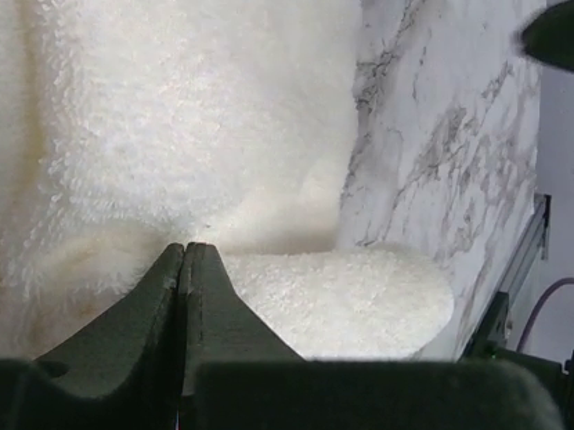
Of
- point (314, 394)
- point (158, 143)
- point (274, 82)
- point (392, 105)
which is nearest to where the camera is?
point (314, 394)

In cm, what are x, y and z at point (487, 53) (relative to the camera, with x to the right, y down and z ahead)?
(14.5, -11.9, 45.1)

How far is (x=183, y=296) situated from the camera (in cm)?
10.7

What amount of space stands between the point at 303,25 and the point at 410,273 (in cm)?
9.2

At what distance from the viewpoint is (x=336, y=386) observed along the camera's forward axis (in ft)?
0.11

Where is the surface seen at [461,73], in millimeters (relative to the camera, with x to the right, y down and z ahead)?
(111, -91, 397)

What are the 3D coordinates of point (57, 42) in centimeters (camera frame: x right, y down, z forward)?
(-4.6, -3.5, 11.4)

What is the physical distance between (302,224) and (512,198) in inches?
18.28

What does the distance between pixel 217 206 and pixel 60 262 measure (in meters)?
0.05

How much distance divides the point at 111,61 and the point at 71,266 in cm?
4.5

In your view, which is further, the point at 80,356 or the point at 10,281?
the point at 10,281

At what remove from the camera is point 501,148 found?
53.5cm

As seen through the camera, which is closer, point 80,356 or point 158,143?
point 80,356

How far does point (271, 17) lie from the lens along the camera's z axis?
0.17 m

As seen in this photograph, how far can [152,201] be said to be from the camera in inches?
5.57

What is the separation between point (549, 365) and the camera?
524mm

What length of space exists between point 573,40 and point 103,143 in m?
0.15

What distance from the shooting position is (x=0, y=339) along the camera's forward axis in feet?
0.38

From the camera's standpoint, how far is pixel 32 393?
0.03 m

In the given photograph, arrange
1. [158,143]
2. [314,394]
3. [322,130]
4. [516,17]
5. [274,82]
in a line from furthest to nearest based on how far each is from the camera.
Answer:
[516,17] > [322,130] > [274,82] > [158,143] > [314,394]

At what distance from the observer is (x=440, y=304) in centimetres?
22.5

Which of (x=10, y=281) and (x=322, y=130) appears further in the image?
(x=322, y=130)
